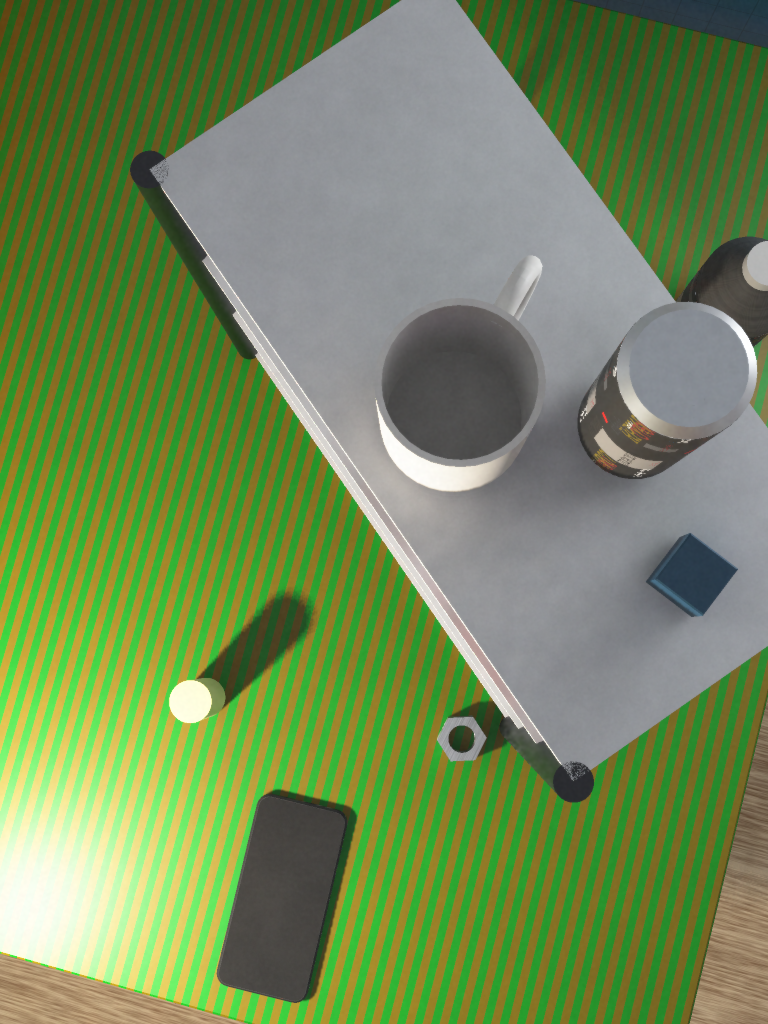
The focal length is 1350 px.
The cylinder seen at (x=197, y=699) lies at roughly 963 millimeters from the camera.
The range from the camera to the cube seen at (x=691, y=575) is 608 millimeters.
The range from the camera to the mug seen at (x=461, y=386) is 641 millimeters.
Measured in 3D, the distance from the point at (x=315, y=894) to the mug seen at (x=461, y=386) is 512 millimeters.
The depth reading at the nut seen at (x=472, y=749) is 1008 millimeters.
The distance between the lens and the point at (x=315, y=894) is 1009 millimeters.
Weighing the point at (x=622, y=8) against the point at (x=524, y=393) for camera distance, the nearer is the point at (x=524, y=393).
